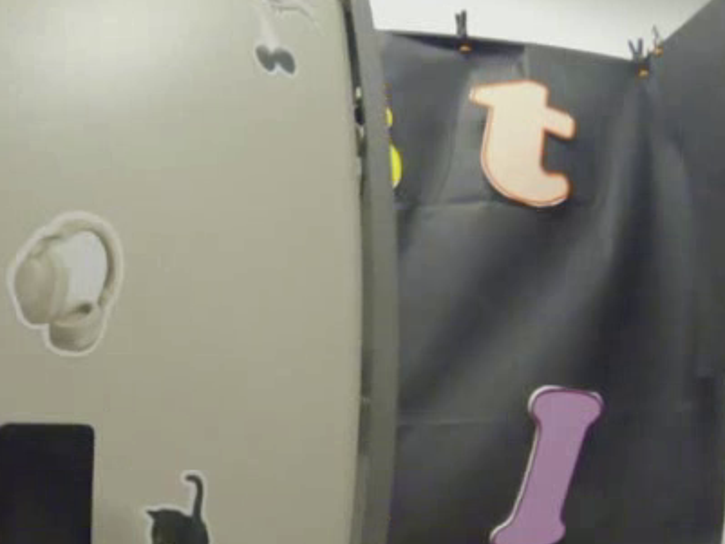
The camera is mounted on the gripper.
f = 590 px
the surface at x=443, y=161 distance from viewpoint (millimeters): 902
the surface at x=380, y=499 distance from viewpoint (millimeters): 307
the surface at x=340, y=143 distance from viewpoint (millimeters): 339
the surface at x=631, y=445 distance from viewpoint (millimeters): 786
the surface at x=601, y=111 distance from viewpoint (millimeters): 941
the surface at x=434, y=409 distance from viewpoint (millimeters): 783
